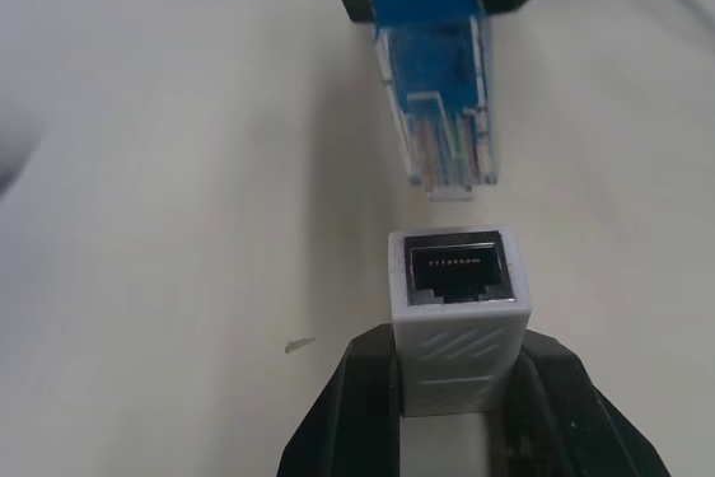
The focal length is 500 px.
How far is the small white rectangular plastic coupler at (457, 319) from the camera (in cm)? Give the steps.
Real size: about 2.0 cm
Edges: (394, 325), (529, 314)
Size in pixels = sqrt((529 - 394)^2 + (325 - 314)^2) = 135 px
Distance from the camera = focal length * real size / size in pixels = 500 * 2.0 / 135 = 7.4 cm
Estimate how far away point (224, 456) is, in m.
0.094
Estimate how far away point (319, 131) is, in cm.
15.8
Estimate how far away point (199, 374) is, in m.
0.105
